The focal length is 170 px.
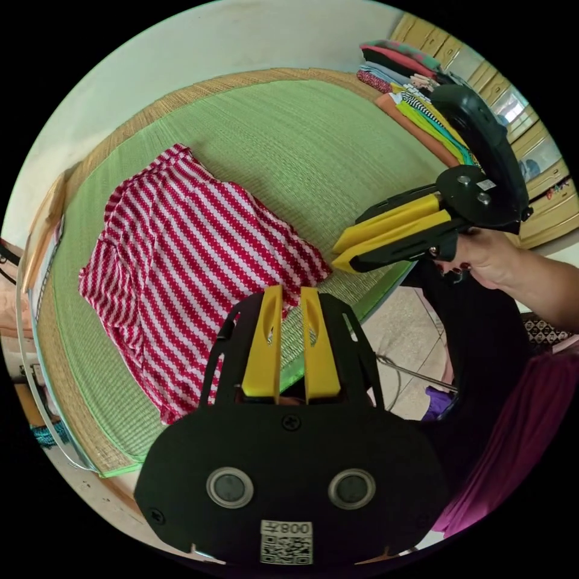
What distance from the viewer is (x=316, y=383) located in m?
0.066

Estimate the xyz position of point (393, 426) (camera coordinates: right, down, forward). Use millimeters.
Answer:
(36, 46, 42)

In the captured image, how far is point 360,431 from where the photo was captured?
43mm

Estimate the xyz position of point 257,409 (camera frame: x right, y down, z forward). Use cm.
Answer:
(-1.2, 3.9, 5.0)

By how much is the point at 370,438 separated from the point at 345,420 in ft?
0.036

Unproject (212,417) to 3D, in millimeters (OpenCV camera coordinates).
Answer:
(-27, 42, 46)

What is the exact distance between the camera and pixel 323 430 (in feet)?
0.145

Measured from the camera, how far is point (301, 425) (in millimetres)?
46

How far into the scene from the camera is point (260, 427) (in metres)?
0.045

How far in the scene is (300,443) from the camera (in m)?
0.041

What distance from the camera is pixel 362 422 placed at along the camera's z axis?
0.148 ft

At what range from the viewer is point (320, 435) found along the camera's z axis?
0.043m

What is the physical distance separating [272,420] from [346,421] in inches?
0.97

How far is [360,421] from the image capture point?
46mm
